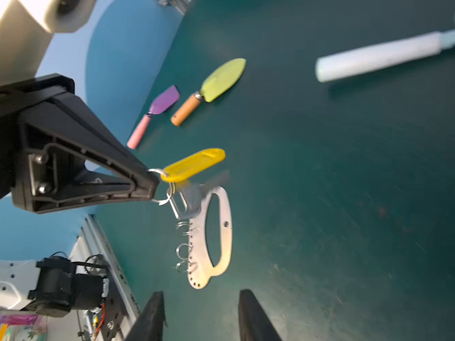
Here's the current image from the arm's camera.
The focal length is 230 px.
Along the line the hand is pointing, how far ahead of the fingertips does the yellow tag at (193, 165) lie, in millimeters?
71 mm
